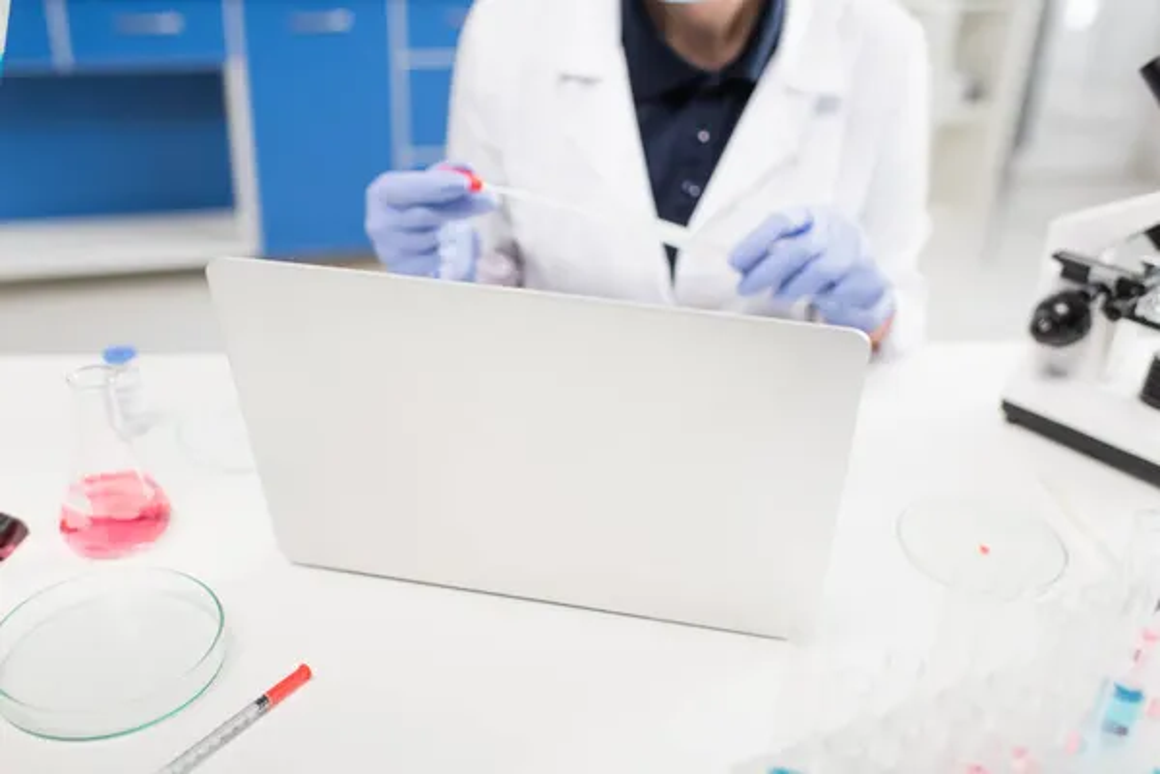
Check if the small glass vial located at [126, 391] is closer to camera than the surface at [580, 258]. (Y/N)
Y.
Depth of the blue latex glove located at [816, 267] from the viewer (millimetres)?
It's 992 millimetres away.
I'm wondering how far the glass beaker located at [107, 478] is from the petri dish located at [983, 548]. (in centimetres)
approx 49.8 centimetres
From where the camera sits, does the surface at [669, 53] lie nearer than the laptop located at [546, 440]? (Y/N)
N.
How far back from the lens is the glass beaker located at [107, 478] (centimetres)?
94.7 centimetres.
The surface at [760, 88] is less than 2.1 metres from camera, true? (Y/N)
Y.
